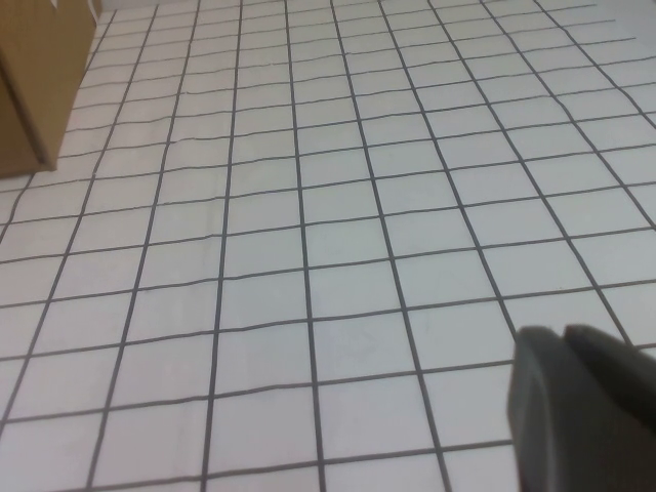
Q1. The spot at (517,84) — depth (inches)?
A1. 18.7 inches from the camera.

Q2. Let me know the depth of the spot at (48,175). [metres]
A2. Depth: 0.445 metres.

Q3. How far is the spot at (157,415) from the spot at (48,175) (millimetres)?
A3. approx 242 millimetres

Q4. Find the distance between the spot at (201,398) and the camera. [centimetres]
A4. It's 28.3 centimetres away.

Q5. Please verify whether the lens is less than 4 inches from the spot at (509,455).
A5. nope

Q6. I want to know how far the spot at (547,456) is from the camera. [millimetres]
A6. About 77 millimetres.

